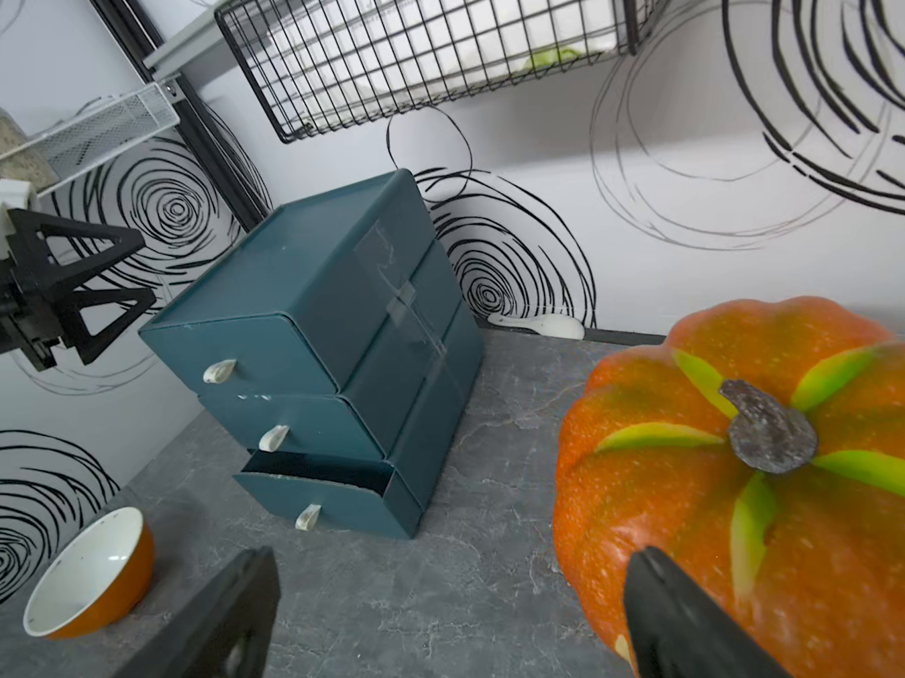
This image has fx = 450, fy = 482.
Input: Does the drawer @ (363, 497) lie on the left-hand or right-hand side of the gripper?
Output: left
Input: How far forward must the end effector still travel before its fingertips draw level with the drawer @ (363, 497)? I need it in centimetres. Roughly is fine.
Output: 20
Input: The orange pumpkin @ (881, 505) closer than 14 cm to the fingertips? Answer yes or no.
Output: no
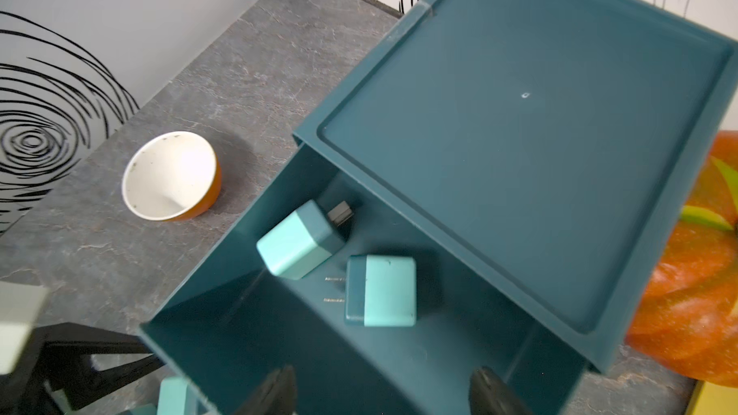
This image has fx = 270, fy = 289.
Input: Does the orange pumpkin @ (691, 291) lie on the left-hand or right-hand side of the gripper?
Output: right
Input: How far forward must the end effector still travel before its fingertips draw level with the teal plug @ (301, 242)? I need it in centimetres. Roughly is fine.
Output: 8
Input: The small orange bowl @ (171, 180) closer than 30 cm to the fingertips? Answer yes or no.
Output: no
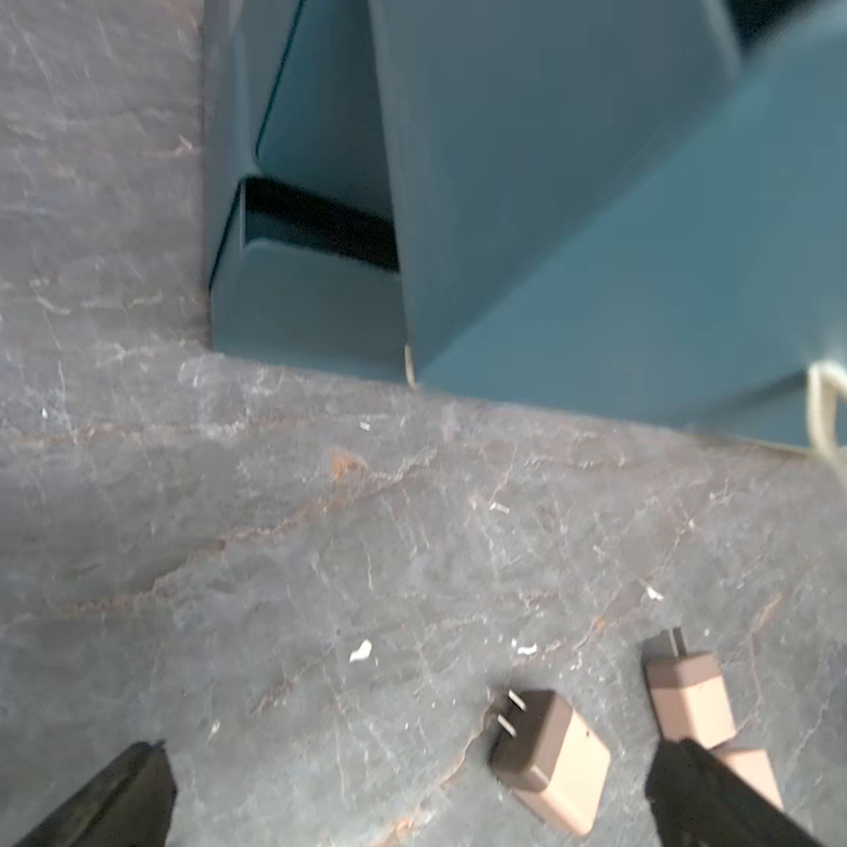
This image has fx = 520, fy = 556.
Input: Does the pale loop handle @ (829, 381) lie on the left-hand or right-hand side of the gripper?
Output: right
Input: How far forward must the end effector still travel before its fingertips draw level with the pale loop handle @ (829, 381)? I need it in centimetres. Roughly is fine.
Output: 4
